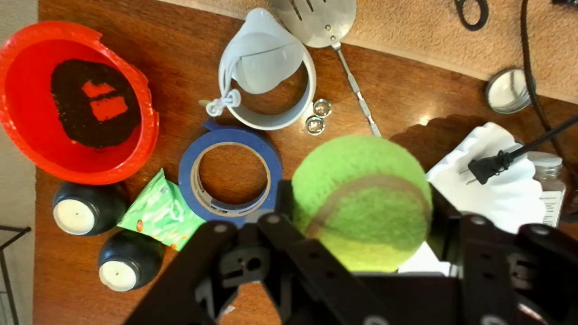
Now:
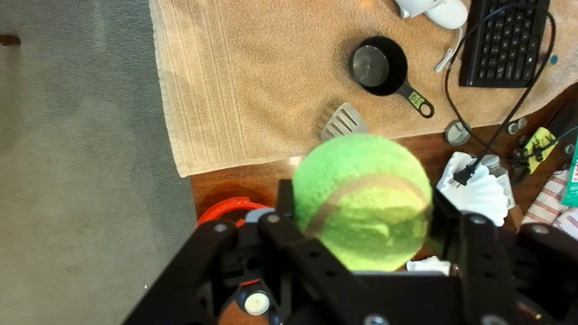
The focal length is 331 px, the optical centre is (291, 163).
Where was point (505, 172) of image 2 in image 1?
[560, 189]
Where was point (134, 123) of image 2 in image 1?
out of view
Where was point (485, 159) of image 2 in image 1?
[536, 155]
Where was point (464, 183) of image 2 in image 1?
[483, 180]
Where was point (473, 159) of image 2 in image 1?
[516, 144]
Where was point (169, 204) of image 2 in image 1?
hidden
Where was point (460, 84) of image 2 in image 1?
[555, 2]
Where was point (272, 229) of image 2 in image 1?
on the gripper
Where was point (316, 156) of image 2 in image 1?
moved
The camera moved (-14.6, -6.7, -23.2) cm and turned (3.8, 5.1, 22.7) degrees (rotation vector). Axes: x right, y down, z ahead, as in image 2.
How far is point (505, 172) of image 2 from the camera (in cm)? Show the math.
Match in image 1: (560, 189)
Lens distortion: small
With the camera's turn undone = (560, 189) rotated by (-3.8, -5.1, -22.7) degrees = (508, 115)
Disparity in y = 115 - 172 = -57 px
Pixels from centre = 115 - 163 = -48 px
Depth = (focal length * move down - pixels from centre * move ahead) / disparity = (331 * (-6.7) - (-48) * (-23.2)) / (-57) = (-2217.7 - 1113.6) / (-57) = -3331.3 / (-57) = 58.4 cm
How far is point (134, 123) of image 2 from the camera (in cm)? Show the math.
Match in image 1: out of view, so can't triangulate
Depth: about 125.7 cm
